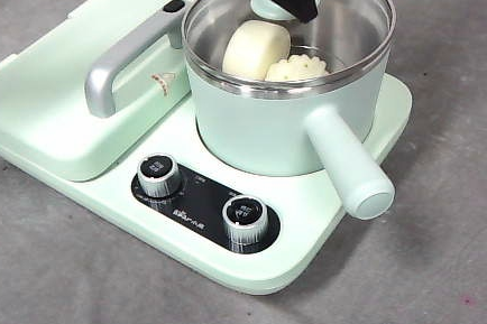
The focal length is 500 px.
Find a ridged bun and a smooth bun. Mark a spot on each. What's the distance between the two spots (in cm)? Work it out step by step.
Ridged bun: pixel (300, 67), depth ≈ 40.1 cm
Smooth bun: pixel (255, 47), depth ≈ 40.6 cm
Gap in the image plane ≈ 3.9 cm
Depth gap = 40.6 - 40.1 = 0.5 cm
Distance = sqrt(gap in the image plane^2 + depth gap^2) = sqrt(3.9^2 + 0.5^2) = 3.9 cm
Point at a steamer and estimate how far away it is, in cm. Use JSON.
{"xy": [283, 123], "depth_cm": 36.1}
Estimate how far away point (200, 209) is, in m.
0.399
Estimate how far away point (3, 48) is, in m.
0.684
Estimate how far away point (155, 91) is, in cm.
45.1
